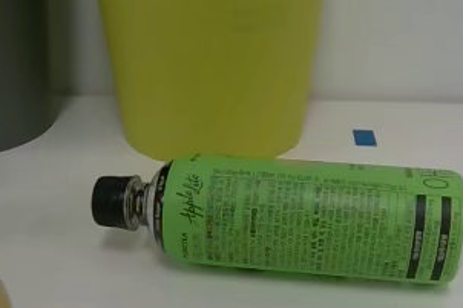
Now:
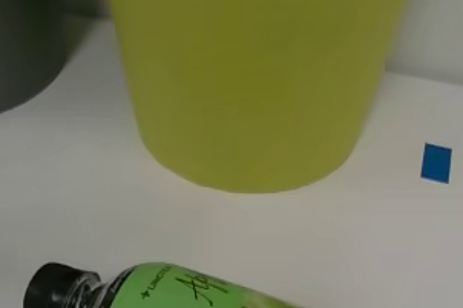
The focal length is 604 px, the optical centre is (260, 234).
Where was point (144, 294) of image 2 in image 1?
[192, 160]
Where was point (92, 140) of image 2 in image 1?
[94, 154]
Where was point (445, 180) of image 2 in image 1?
[374, 144]
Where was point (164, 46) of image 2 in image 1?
[161, 43]
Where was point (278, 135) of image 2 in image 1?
[249, 107]
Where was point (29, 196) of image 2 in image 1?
[55, 186]
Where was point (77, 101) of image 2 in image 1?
[73, 136]
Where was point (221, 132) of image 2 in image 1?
[207, 109]
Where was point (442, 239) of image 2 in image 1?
hidden
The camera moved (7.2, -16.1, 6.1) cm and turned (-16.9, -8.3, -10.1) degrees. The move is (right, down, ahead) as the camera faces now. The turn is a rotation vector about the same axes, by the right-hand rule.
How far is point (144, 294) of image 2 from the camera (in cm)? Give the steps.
In image 1: (192, 160)
Lens distortion: small
Corrected for the turn = (192, 160) rotated by (16.9, 8.3, 10.1) degrees = (310, -36)
Shift in y = -36 - 294 = -330 px
Pixels from centre = -36 - 234 = -270 px
Depth = (focal length * move down - pixels from centre * move ahead) / shift = (604 * (-16.1) - (-270) * 6.1) / (-330) = (-9724.4 - (-1647)) / (-330) = -8077.4 / (-330) = 24.5 cm
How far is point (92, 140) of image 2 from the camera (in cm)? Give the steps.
In image 1: (94, 154)
Lens distortion: small
Corrected for the turn = (94, 154) rotated by (16.9, 8.3, 10.1) degrees = (208, -58)
Shift in y = -58 - 140 = -198 px
Pixels from centre = -58 - 234 = -292 px
Depth = (focal length * move down - pixels from centre * move ahead) / shift = (604 * (-16.1) - (-292) * 6.1) / (-198) = (-9724.4 - (-1781.2)) / (-198) = -7943.2 / (-198) = 40.1 cm
